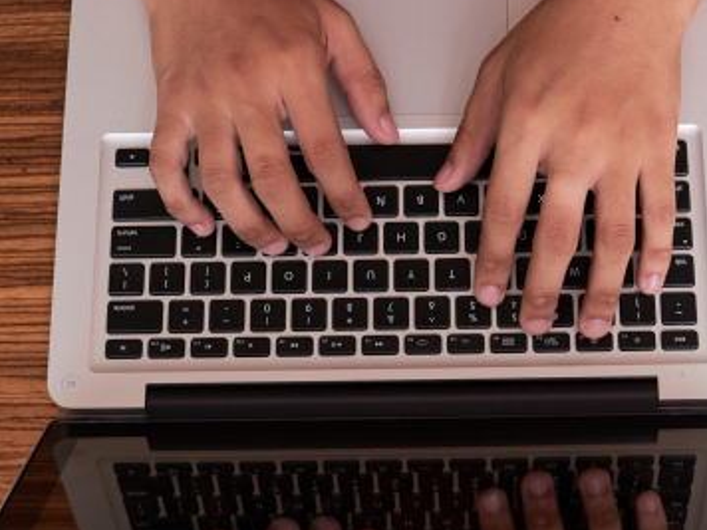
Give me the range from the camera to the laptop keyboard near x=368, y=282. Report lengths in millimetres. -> 553 mm
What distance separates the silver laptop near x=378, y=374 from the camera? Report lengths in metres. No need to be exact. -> 0.54 m
